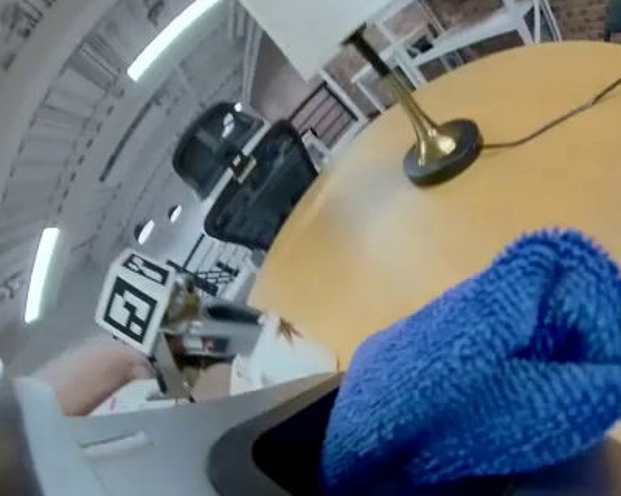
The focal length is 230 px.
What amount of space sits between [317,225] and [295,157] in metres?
0.487

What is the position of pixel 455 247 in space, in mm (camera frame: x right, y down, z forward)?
(148, -2, 211)

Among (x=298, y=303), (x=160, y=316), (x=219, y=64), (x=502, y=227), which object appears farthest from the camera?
(x=219, y=64)

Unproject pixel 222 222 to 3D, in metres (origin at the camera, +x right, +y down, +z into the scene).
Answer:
(-0.315, -0.091, 0.851)

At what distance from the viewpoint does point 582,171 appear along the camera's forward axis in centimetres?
11.9

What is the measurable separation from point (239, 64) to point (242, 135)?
436.7 centimetres

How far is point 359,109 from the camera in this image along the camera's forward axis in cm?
341.0

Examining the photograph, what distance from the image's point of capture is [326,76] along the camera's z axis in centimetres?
318.7

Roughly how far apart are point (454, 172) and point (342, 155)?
1.676 ft

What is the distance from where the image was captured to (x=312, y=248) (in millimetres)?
506

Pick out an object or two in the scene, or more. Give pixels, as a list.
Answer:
- cloth [509,360]

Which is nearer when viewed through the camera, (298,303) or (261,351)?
(261,351)

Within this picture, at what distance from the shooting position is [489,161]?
22.4 cm

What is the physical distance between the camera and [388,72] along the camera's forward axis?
24.0cm

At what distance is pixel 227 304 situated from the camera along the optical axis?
0.302 metres

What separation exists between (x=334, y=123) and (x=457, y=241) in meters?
3.901

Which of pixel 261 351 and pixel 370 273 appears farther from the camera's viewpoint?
pixel 370 273

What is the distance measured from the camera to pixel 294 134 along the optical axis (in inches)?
34.52
